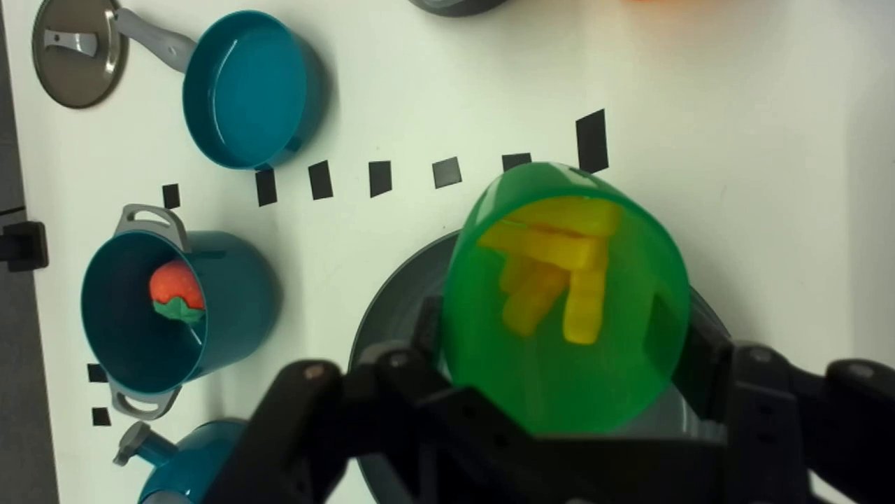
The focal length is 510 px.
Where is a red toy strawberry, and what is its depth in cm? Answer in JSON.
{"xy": [173, 281], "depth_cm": 38.0}
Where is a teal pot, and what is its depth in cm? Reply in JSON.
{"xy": [242, 294], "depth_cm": 37.0}
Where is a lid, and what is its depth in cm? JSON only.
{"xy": [83, 66], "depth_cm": 44.8}
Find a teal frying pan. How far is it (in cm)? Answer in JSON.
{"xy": [249, 92], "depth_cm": 39.8}
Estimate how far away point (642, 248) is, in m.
0.161
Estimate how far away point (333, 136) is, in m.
0.379
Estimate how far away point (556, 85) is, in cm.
32.5
